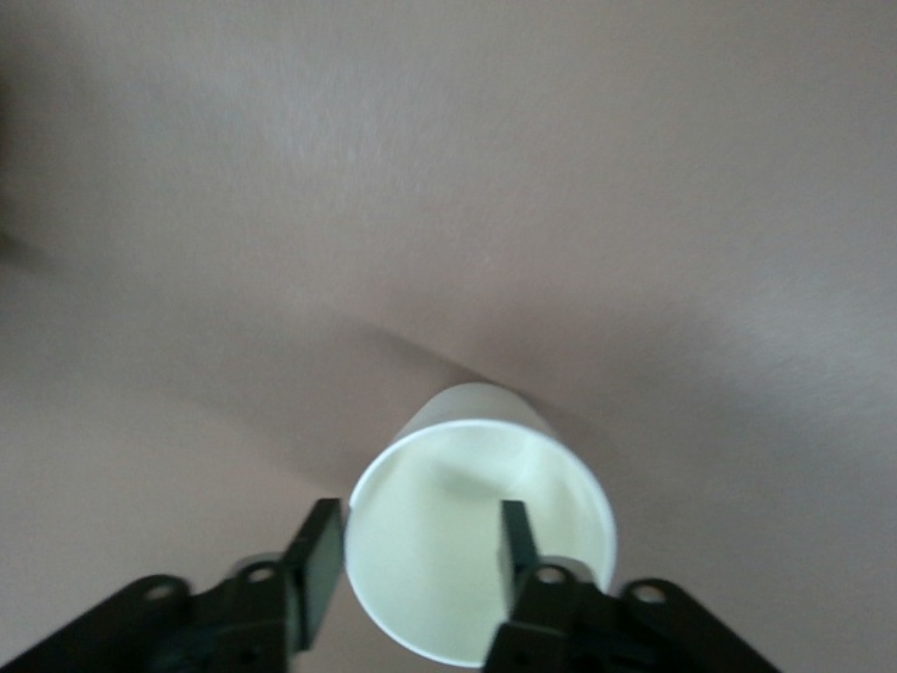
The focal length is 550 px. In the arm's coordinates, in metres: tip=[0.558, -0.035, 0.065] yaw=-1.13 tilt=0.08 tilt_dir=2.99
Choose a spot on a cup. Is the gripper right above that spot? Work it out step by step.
Cup: pixel (474, 449)
Spot straight below the gripper: (436, 460)
Gap right in the picture ≈ 0.016 m
Gap up in the picture ≈ 0.004 m
Picture right, in the arm's axes = (cos(yaw), sin(yaw)) = (cos(-1.13), sin(-1.13)) = (0.427, -0.904)
Picture up, in the arm's axes = (-sin(yaw), cos(yaw)) = (0.904, 0.427)
Move = gap right * picture right + gap up * picture up = 0.016 * (0.427, -0.904) + 0.004 * (0.904, 0.427) = (0.010, -0.013) m
New position = tip + move = (0.558, -0.035) + (0.010, -0.013) = (0.568, -0.048) m
Length of the move = sqrt(0.010^2 + (-0.013)^2) = 0.016 m
Lined up (within 0.02 m)? 0.016 < 0.02, so yes
